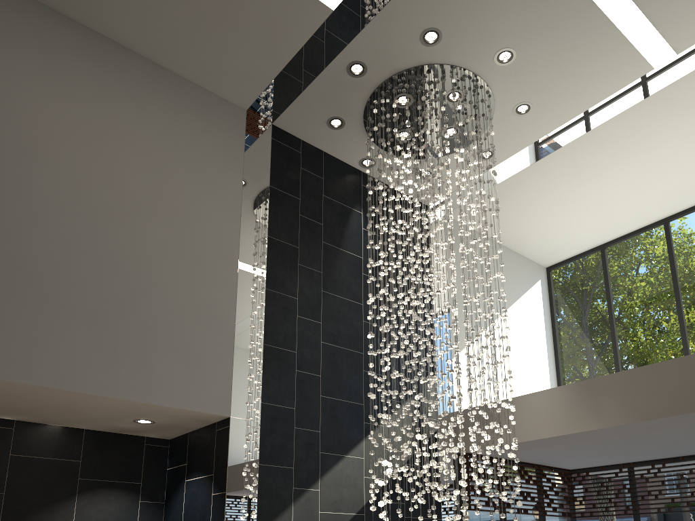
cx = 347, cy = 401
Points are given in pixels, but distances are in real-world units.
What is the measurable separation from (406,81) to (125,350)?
11.7ft

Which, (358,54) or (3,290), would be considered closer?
(3,290)

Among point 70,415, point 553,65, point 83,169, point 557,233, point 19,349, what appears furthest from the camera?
point 557,233

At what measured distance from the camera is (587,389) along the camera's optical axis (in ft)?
18.6

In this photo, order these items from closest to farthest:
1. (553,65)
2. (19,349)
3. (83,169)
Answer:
(19,349), (83,169), (553,65)

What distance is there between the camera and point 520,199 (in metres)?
7.29

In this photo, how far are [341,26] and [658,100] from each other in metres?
3.19

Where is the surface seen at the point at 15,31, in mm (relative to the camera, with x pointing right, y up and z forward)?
(-2558, 2852, 4516)

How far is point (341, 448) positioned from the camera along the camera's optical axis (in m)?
5.73

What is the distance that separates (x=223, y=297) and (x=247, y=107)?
6.77ft

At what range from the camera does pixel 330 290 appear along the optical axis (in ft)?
19.9

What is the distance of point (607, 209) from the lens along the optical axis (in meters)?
7.50

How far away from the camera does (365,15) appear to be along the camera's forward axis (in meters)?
4.81

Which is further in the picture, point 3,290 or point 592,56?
point 592,56

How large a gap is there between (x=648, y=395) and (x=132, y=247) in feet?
15.1

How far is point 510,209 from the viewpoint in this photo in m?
7.49

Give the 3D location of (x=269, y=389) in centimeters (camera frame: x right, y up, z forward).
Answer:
(-71, 11, 533)

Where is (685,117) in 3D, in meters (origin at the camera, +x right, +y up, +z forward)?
(3.41, 2.87, 5.92)

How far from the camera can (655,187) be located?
705 centimetres

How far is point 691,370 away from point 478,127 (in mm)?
2934

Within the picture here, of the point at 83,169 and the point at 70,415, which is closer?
the point at 83,169

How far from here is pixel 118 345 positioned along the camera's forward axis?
4530 millimetres

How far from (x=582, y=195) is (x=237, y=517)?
18.6 feet
